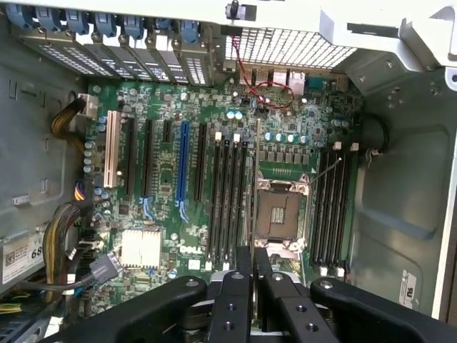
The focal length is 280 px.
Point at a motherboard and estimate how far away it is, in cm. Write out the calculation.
Pixel: (198, 173)
Opposite edges: (93, 196), (353, 192)
Apparent size = √((353 - 93)² + (196 - 192)²) = 260 px
Real size ≈ 30.8 cm
Distance = focal length × real size / apparent size = 280 × 30.8 / 260 = 33.2 cm
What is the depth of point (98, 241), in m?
0.334
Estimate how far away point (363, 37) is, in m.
0.193
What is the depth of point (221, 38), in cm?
21.4
